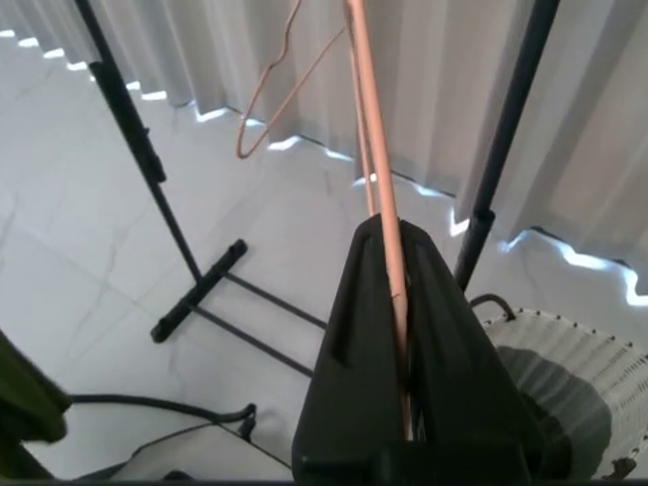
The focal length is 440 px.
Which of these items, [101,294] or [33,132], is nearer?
[101,294]

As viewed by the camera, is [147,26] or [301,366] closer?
[301,366]

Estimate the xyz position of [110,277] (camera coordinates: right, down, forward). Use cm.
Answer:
(-67.5, 10.9, 143.2)

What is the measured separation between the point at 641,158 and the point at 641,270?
0.395 metres

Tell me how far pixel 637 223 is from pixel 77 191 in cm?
187.1

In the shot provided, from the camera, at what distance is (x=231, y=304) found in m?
1.345

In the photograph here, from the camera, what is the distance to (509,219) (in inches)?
52.94

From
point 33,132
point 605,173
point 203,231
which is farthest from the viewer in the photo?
point 33,132

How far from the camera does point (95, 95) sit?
6.652 ft

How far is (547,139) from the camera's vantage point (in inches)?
43.11

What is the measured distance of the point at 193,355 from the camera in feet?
4.107

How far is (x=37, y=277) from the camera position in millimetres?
1444

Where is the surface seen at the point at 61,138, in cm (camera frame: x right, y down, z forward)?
(-107.7, -43.1, 186.9)

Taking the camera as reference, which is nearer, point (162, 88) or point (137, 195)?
point (137, 195)

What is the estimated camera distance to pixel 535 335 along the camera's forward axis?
830 millimetres

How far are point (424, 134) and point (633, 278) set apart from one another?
787 mm

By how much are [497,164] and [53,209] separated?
1612 mm

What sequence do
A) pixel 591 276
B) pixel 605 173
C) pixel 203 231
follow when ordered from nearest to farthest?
pixel 605 173
pixel 591 276
pixel 203 231

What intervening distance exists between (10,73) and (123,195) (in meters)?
1.107

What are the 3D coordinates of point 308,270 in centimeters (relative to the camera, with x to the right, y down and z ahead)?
(-4.7, 8.8, 141.0)

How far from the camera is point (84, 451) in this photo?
1.124m

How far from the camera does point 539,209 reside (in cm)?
131.5

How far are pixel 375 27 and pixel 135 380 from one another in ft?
3.845
